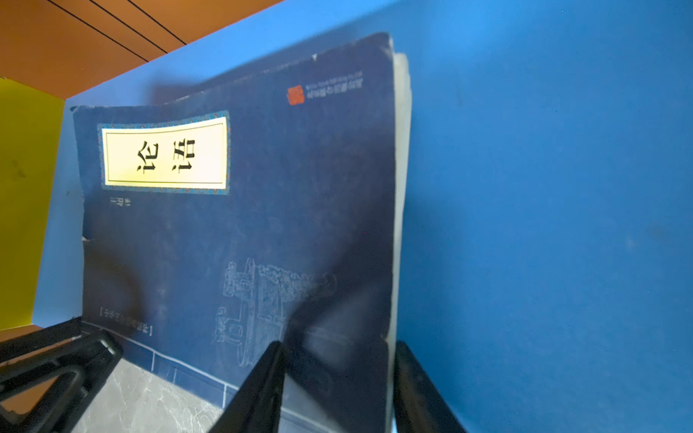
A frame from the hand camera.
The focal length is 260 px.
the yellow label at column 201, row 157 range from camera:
11.5 centimeters.
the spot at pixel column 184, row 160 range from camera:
11.9 centimeters.
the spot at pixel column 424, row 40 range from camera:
11.3 centimeters.
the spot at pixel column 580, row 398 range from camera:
8.5 centimeters.
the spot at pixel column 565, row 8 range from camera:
9.4 centimeters.
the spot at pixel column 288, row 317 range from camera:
9.6 centimeters.
